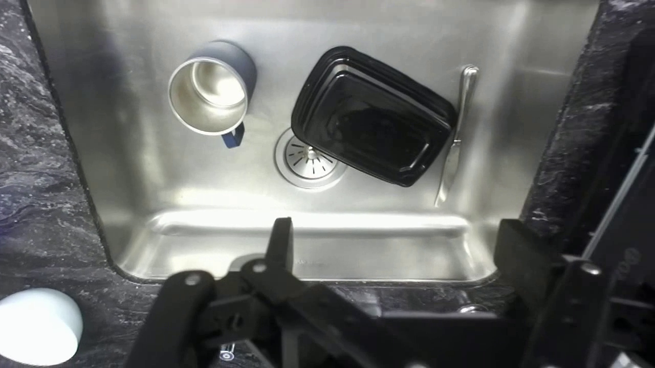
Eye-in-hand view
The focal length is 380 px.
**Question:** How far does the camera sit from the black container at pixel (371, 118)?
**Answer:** 485 mm

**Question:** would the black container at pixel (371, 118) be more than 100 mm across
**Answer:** yes

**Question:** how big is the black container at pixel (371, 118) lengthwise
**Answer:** 204 mm

